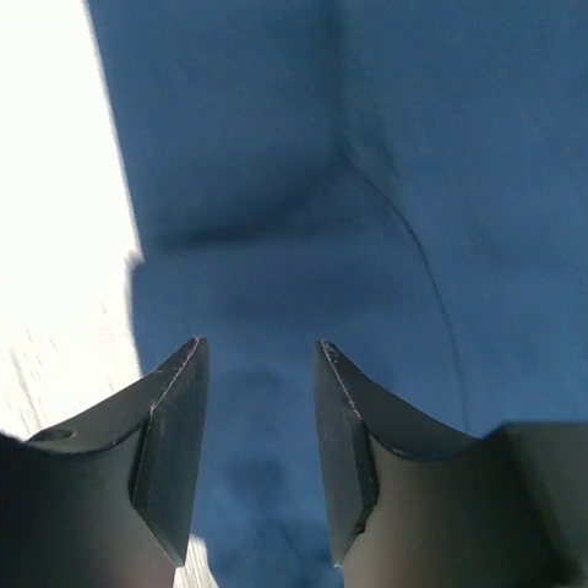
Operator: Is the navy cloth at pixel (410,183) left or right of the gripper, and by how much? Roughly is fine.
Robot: right 6 centimeters
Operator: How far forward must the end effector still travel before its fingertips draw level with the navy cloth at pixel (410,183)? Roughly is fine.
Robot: 8 centimeters
